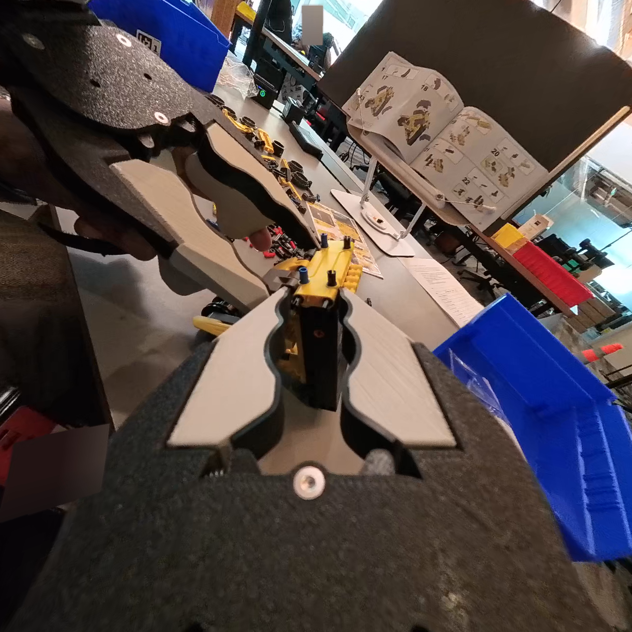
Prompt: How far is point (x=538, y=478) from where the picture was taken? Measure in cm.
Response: ~32.6cm

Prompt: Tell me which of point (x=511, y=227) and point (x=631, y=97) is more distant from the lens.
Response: point (x=511, y=227)

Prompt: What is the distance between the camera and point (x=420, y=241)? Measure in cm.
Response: ~372.5cm

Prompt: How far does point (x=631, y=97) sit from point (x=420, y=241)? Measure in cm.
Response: ~355.7cm

